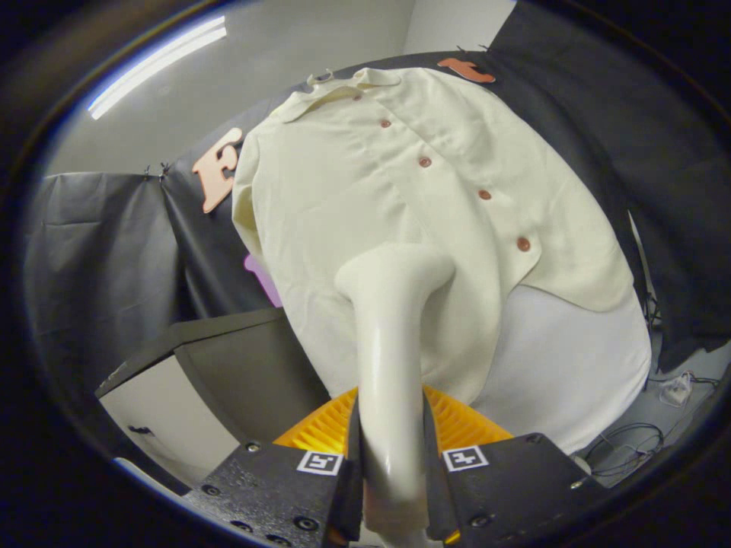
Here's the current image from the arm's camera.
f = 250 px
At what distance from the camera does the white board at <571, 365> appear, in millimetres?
It's roughly 177 millimetres from the lens.
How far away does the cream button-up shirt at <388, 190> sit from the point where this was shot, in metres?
Looks like 0.261 metres.
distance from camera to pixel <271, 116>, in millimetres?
It's roughly 351 millimetres from the lens.
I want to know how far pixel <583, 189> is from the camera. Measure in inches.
Around 8.0 inches.
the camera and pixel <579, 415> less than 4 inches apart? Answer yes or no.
No.
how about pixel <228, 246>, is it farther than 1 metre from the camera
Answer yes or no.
No.
